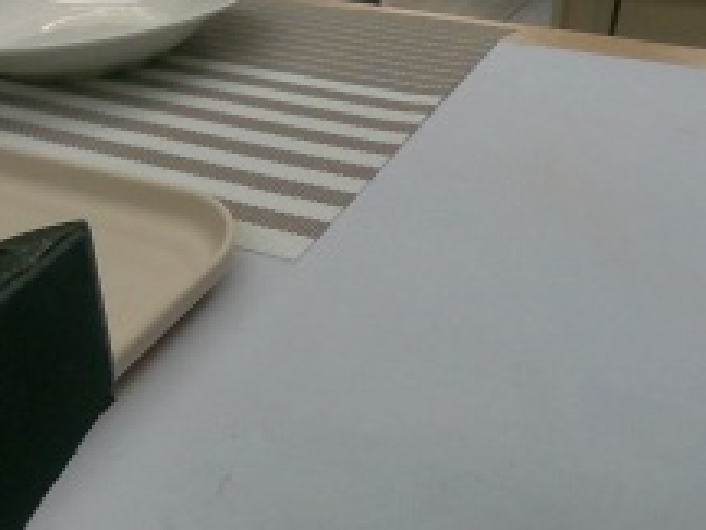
> What's the range from the camera to the point at column 485, row 57 in millimetres?
Roughly 404 millimeters.
> How far are the point at column 580, row 322 and the point at column 364, row 80 from each other in millimetres?
Roughly 211 millimeters.
> What's the spatial distance between the point at column 485, row 57 and the point at column 187, row 76 in millimetres?
Roughly 166 millimeters.
